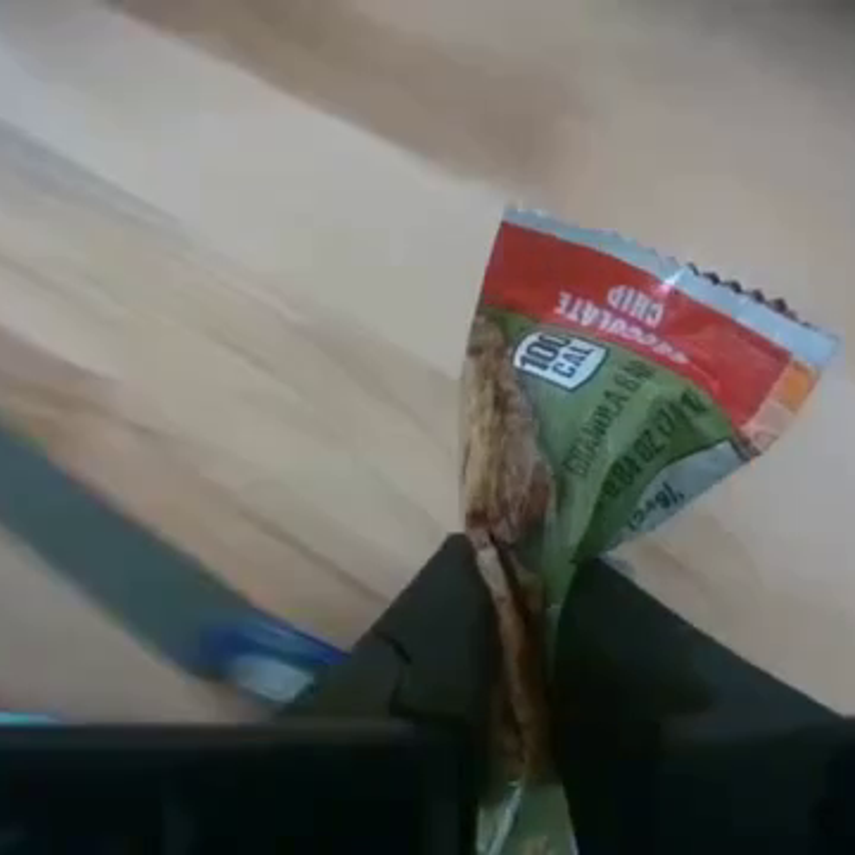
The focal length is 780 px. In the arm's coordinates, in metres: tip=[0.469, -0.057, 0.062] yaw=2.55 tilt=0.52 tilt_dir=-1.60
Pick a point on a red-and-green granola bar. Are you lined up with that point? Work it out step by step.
Red-and-green granola bar: pixel (621, 407)
Going straight down, the gripper lands at: (568, 538)
Offset right in the image ≈ 0.017 m
Offset up in the image ≈ 0.020 m
Image right, in the arm's axes = (cos(yaw), sin(yaw)) = (cos(2.55), sin(2.55)) = (-0.830, 0.558)
Image up, in the arm's axes = (-sin(yaw), cos(yaw)) = (-0.558, -0.830)
Move = offset right · image right + offset up · image up = 0.017 · (-0.830, 0.558) + 0.020 · (-0.558, -0.830) = (-0.025, -0.007) m
Target = tip + move = (0.469, -0.057) + (-0.025, -0.007) = (0.444, -0.064) m
Distance to move = √((-0.025)² + (-0.007)²) = 0.026 m
Lined up (within 0.02 m)? 0.026 ≥ 0.02, so no
